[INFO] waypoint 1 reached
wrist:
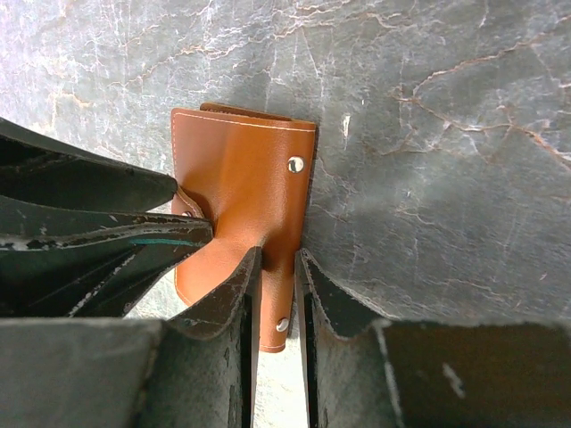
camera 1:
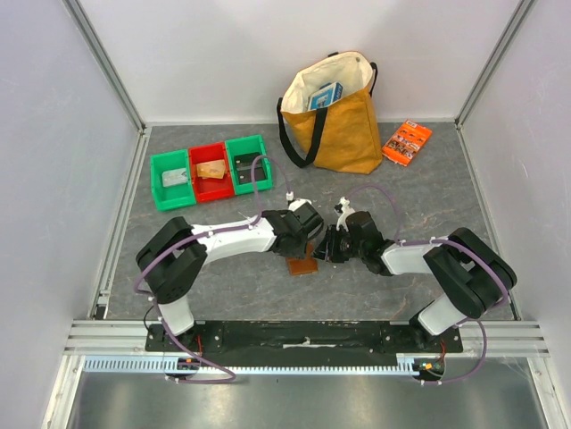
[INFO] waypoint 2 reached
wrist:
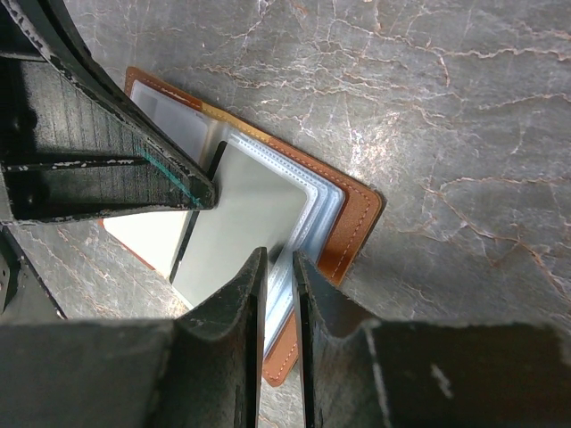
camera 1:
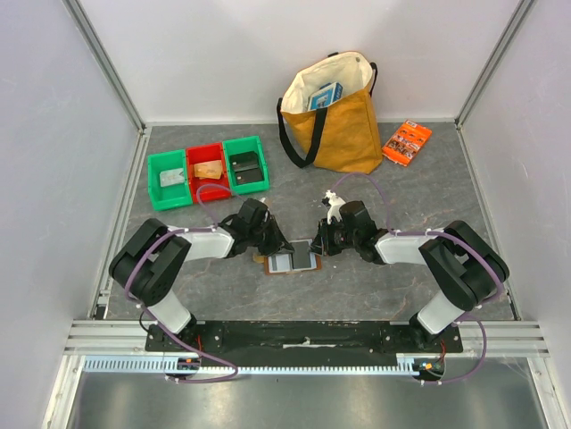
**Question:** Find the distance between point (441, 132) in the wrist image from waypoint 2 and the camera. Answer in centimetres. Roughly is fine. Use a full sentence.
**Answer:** The picture puts point (441, 132) in the wrist image from waypoint 2 at a depth of 12 cm.

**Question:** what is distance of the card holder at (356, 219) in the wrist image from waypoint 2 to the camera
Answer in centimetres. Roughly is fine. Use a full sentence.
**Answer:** The z-distance from the camera to the card holder at (356, 219) in the wrist image from waypoint 2 is 14 cm.

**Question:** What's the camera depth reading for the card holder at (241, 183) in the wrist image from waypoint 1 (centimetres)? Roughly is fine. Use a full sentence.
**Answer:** The card holder at (241, 183) in the wrist image from waypoint 1 sits 15 cm from the camera.

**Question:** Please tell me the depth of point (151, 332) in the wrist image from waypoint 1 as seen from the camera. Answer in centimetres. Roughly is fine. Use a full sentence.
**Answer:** The depth of point (151, 332) in the wrist image from waypoint 1 is 3 cm.

